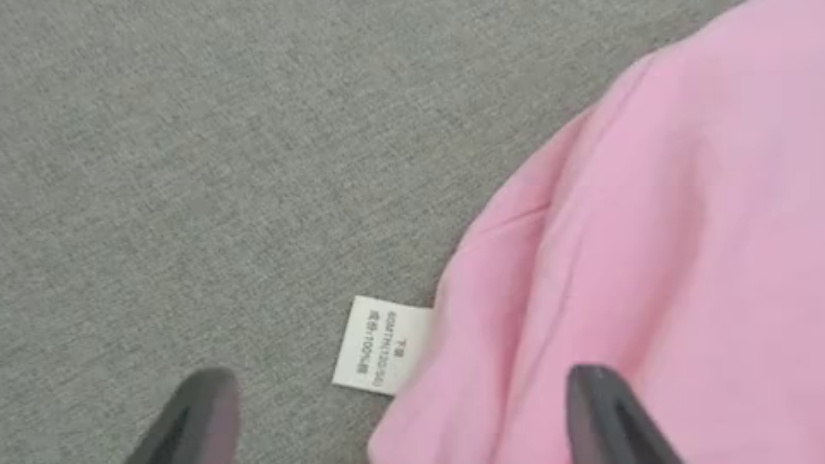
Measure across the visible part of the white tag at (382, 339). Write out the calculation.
True size ~ 2.6 cm
Edge pixels: (373, 392), (390, 302)
Size in pixels = sqrt((390 - 373)**2 + (392 - 302)**2) = 92 px
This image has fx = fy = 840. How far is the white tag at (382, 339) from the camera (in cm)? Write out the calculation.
Depth = focal length * true size / size in pixels = 840 * 2.6 / 92 = 23.7 cm
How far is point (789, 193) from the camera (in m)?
0.235
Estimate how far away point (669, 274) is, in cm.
22.3
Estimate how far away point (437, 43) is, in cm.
28.4
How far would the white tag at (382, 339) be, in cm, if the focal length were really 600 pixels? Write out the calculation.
Depth = focal length * true size / size in pixels = 600 * 2.6 / 92 = 17.0 cm
